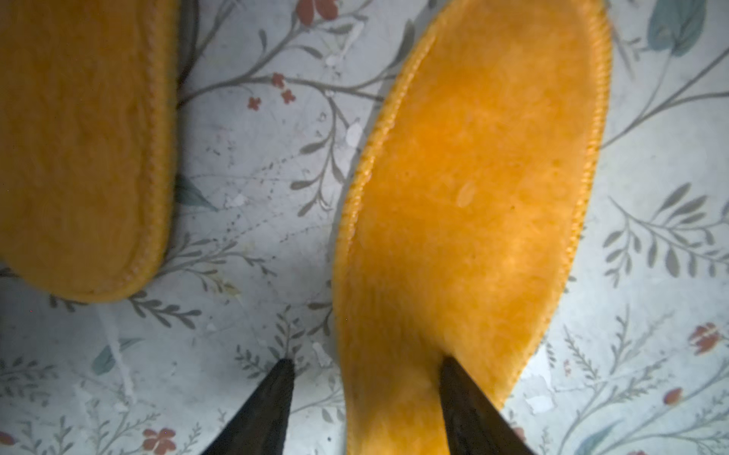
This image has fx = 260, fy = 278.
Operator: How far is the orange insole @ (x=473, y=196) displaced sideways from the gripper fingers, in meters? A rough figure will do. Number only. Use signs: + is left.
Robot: -0.03
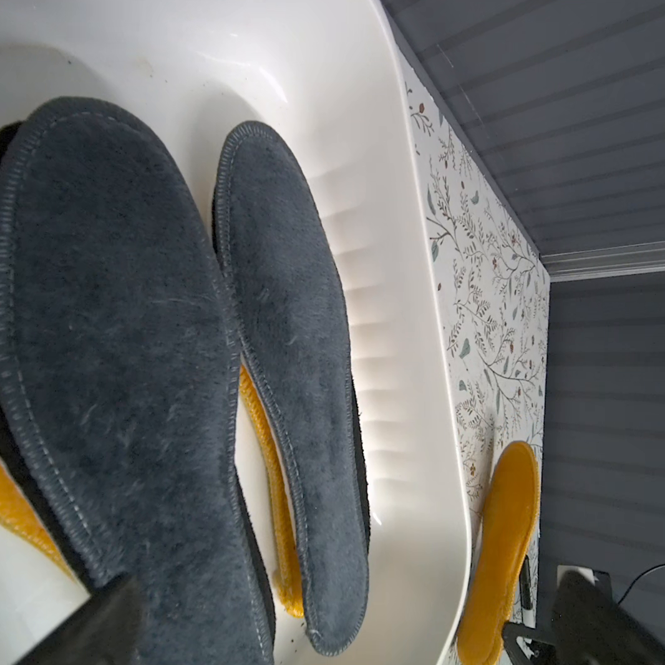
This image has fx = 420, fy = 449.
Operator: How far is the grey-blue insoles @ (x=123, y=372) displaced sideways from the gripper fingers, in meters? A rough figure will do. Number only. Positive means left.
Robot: +0.08
